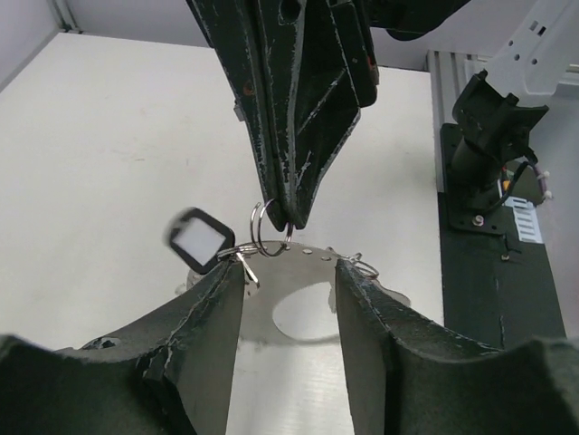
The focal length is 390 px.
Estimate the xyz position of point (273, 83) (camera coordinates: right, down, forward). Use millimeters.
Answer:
(-6, -51, 149)

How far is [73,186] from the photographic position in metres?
0.534

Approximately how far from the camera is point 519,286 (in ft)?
1.455

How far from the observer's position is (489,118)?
16.79 inches

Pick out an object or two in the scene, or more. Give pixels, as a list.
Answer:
- black tag (197,238)
- keyring (284,299)

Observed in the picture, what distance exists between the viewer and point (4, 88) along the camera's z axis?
2.180ft

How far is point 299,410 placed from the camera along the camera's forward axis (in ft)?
1.213

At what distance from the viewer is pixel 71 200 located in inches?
20.46

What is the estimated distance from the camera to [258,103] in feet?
0.498

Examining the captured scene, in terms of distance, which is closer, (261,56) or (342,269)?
(342,269)

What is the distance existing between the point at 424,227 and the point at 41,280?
1.516 feet

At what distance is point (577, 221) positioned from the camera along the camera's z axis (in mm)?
500

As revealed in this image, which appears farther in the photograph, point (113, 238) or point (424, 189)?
point (424, 189)

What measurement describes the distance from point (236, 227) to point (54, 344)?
232 millimetres

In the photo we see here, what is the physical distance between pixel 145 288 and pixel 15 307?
0.140 meters

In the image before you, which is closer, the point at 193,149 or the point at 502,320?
the point at 502,320

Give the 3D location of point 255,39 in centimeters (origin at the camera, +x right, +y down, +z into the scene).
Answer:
(-1.3, -6.9, 15.2)

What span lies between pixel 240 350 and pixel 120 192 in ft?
0.901
